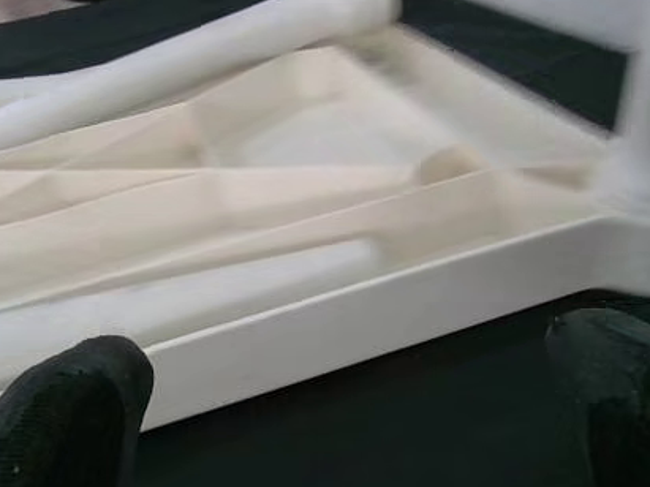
What distance is the surface at (592, 242) from the camera at? -> 248 mm
How far apart are the surface at (448, 421) and the surface at (592, 242) in real space, point to point? -> 86 mm
Answer this for the image: the surface at (133, 79) closer to the camera than the surface at (364, 334)? Yes or no? -> No
Checking: how far is the surface at (135, 228) from my camera right now? -> 328 mm
